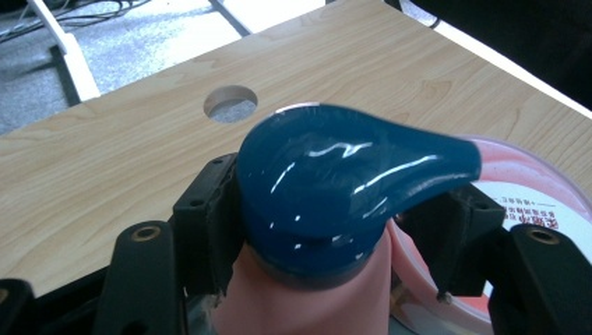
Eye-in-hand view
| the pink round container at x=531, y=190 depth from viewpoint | 14 cm |
